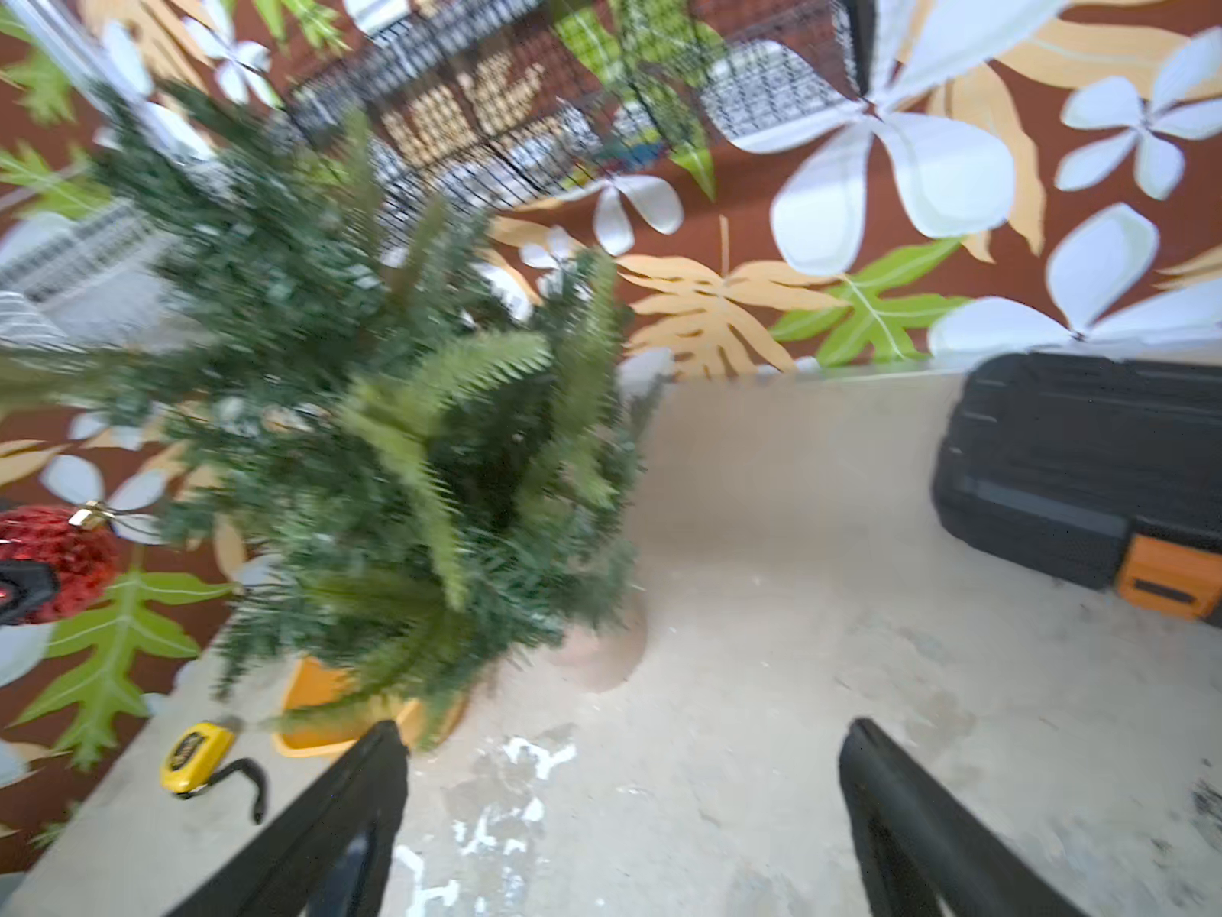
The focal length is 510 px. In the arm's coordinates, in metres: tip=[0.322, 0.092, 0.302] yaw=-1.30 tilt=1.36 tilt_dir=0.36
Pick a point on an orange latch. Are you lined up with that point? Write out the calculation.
Orange latch: at (1178, 572)
Going straight down, the gripper lands: below the picture
Error right in the picture ≈ 0.224 m
Error up in the picture ≈ 0.134 m
Picture right, in the arm's axes = (cos(yaw), sin(yaw)) = (cos(-1.30), sin(-1.30)) = (0.267, -0.964)
Picture up, in the arm's axes = (-sin(yaw), cos(yaw)) = (0.964, 0.267)
Move = error right · picture right + error up · picture up = 0.224 · (0.267, -0.964) + 0.134 · (0.964, 0.267) = (0.189, -0.180) m
Goal = tip + move = (0.322, 0.092) + (0.189, -0.180) = (0.511, -0.088) m
Length of the move = √(0.189² + (-0.180)²) = 0.261 m
Lined up (within 0.02 m)? 0.261 ≥ 0.02, so no
